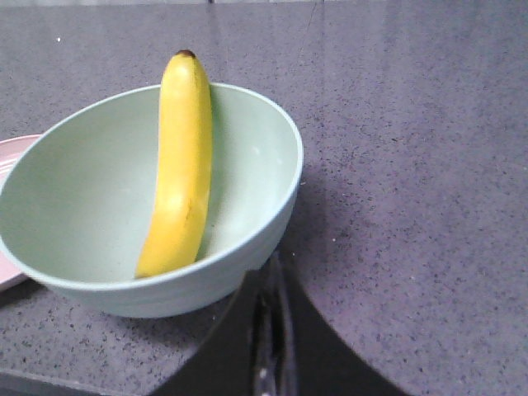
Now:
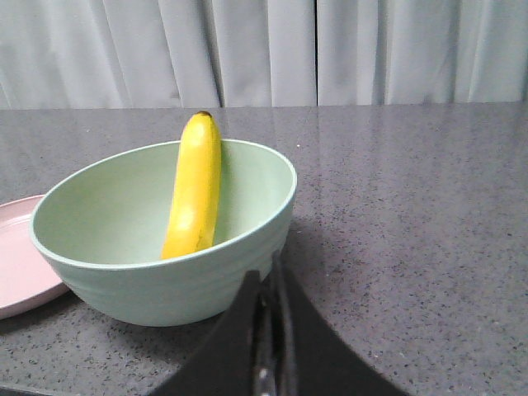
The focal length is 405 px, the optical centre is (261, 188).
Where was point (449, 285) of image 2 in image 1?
[466, 254]
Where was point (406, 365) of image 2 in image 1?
[416, 352]
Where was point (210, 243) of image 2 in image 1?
[204, 213]
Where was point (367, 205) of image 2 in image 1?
[379, 146]
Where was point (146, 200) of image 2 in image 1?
[130, 153]
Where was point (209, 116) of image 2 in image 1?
[191, 57]
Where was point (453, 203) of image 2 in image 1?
[476, 144]
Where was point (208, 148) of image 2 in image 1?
[196, 99]
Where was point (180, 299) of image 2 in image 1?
[173, 302]
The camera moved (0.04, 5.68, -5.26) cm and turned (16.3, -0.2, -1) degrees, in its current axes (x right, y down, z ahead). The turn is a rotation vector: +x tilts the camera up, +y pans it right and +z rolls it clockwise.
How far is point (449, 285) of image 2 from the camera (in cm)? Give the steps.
In image 1: (466, 254)
Lens distortion: small
Without the rotation = (466, 254) rotated by (-16.3, 0.2, 1) degrees = (485, 386)
Parallax in y = 386 - 285 = 101 px
Pixels from centre = 386 - 188 = 198 px
Depth = (focal length * move down - pixels from centre * move ahead) / parallax = (405 * 5.68 - 198 * (-5.26)) / 101 = (2300.4 - (-1041.48)) / 101 = 3341.88 / 101 = 33.1 cm
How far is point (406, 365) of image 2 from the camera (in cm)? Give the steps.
In image 1: (416, 352)
Lens distortion: small
Without the rotation = (416, 352) rotated by (-16.3, 0.2, 1) degrees = (442, 512)
Parallax in y = 512 - 365 = 147 px
Pixels from centre = 512 - 188 = 324 px
Depth = (focal length * move down - pixels from centre * move ahead) / parallax = (405 * 5.68 - 324 * (-5.26)) / 147 = (2300.4 - (-1704.24)) / 147 = 4004.64 / 147 = 27.2 cm
